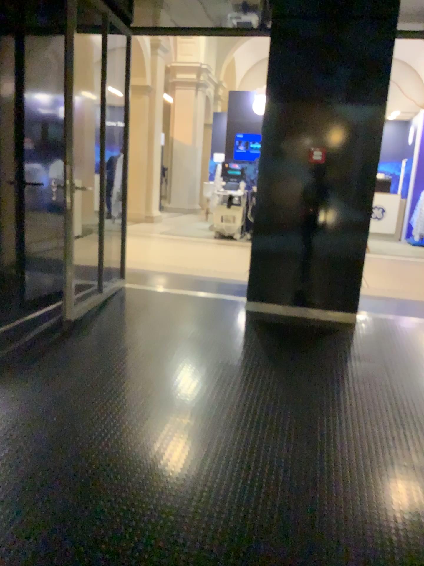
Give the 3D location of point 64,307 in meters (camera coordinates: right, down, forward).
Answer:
(-1.19, 0.25, 3.84)

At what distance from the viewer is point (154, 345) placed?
3572mm

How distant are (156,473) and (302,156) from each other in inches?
117

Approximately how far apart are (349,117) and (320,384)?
7.59ft

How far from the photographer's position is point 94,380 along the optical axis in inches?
118

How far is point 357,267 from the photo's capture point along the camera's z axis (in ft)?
14.2

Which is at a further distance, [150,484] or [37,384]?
[37,384]

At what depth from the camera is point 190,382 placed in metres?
3.03

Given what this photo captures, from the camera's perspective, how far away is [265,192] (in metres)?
4.30

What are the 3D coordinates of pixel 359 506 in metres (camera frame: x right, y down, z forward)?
(0.64, 0.99, 2.05)

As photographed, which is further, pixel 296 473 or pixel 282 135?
pixel 282 135

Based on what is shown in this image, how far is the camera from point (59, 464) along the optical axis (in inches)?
87.4

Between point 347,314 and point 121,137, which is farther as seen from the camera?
point 121,137

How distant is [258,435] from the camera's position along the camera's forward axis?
252 cm

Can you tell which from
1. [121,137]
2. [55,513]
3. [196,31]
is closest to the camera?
[55,513]

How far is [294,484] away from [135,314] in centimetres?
237

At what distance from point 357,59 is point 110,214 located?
2.65 meters

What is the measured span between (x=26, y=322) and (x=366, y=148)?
10.3 feet

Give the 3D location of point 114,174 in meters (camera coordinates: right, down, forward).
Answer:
(-0.97, -1.03, 4.80)

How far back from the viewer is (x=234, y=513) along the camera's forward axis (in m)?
1.98

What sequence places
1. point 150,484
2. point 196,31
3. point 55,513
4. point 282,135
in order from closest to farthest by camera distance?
1. point 55,513
2. point 150,484
3. point 282,135
4. point 196,31

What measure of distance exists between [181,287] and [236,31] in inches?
99.3

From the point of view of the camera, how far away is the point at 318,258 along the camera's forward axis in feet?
14.3
